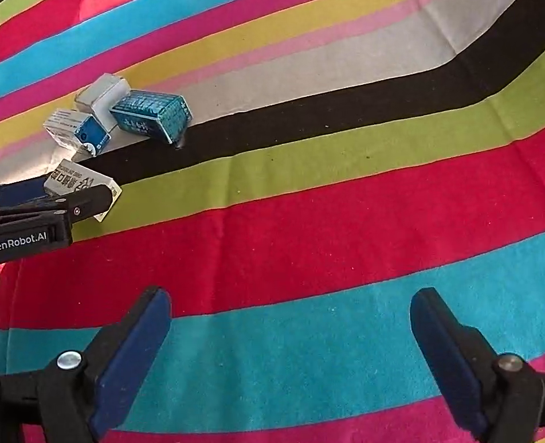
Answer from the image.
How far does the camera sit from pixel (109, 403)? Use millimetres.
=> ~67 mm
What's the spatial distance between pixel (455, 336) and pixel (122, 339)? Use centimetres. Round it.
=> ~8 cm
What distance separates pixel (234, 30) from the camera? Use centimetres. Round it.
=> ~32 cm
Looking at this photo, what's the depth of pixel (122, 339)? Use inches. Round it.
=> ~3 in
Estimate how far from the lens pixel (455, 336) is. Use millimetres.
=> ~77 mm
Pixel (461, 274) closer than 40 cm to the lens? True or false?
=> true
